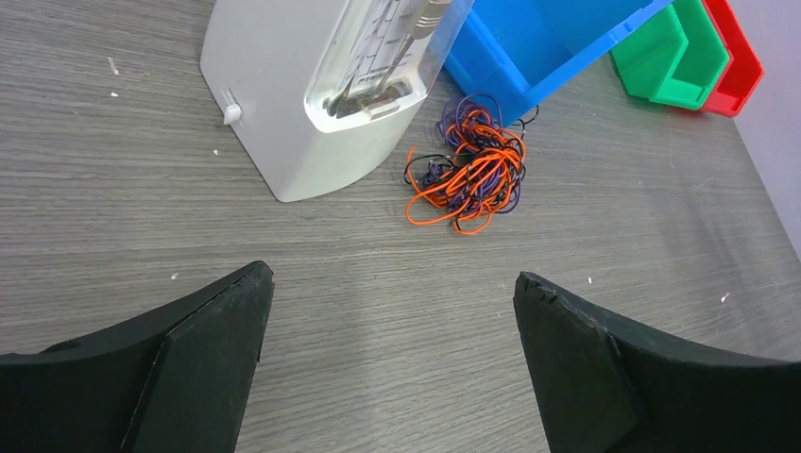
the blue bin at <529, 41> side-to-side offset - 14.0 centimetres right
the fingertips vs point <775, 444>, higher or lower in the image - higher
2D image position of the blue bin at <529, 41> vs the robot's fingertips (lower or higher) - higher
